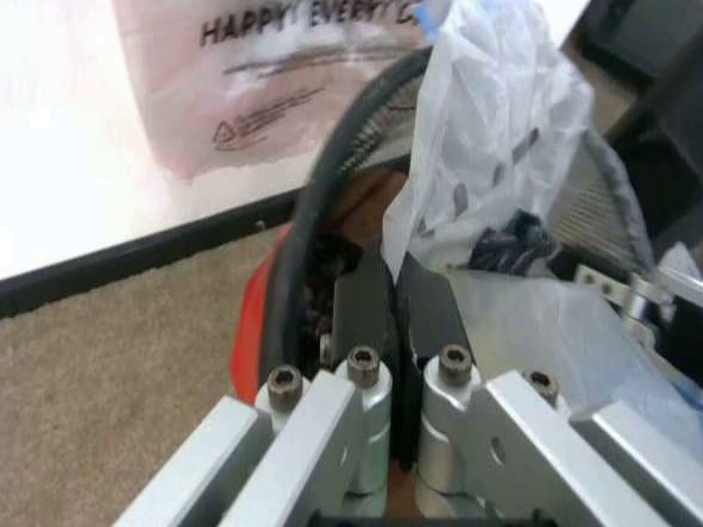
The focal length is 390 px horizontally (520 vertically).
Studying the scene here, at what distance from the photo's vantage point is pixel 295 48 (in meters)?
0.318

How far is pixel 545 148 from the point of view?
0.592 feet

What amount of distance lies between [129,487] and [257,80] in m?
0.352

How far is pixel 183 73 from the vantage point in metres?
0.280

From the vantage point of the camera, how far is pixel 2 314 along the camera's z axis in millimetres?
435

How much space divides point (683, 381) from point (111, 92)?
0.420m

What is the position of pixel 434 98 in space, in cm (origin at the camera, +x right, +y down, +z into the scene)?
(3.1, -4.6, 14.2)

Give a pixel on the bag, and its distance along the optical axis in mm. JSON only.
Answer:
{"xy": [496, 129], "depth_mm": 159}

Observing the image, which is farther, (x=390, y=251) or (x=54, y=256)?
(x=54, y=256)

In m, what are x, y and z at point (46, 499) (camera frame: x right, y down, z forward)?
(-0.312, 0.181, 0.394)

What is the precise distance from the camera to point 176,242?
19.62 inches

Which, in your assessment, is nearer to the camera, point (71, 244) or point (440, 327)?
point (440, 327)

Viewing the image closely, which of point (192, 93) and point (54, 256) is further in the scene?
point (54, 256)

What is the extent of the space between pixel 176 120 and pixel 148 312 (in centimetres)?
26.1

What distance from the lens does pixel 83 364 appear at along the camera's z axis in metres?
0.448

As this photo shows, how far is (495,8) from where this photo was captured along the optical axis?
168 mm

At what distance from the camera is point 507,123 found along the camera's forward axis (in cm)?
16.1
